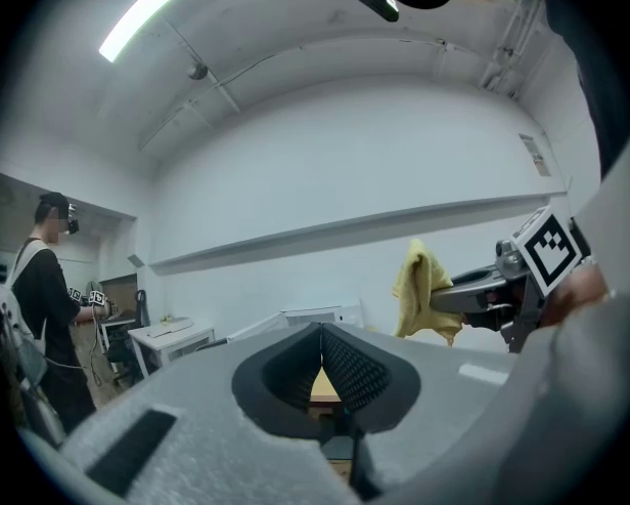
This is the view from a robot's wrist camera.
Euclidean distance the yellow cloth at (x=421, y=291) to the spot at (x=260, y=280) (cm): 124.5
sensor-to-yellow cloth at (x=421, y=291) distance (cm): 14.7
the spot at (x=212, y=287) camera range (cm): 135.5
distance between the spot at (x=336, y=295) and the spot at (x=449, y=262) (cm): 88.2
the spot at (x=260, y=280) camera depth (cm): 123.7
the spot at (x=333, y=261) to the spot at (x=336, y=148) dist (cm): 85.9
lens-to-spot at (x=333, y=261) distance (cm): 111.7
the spot at (x=336, y=295) distance to camera (cm): 109.3
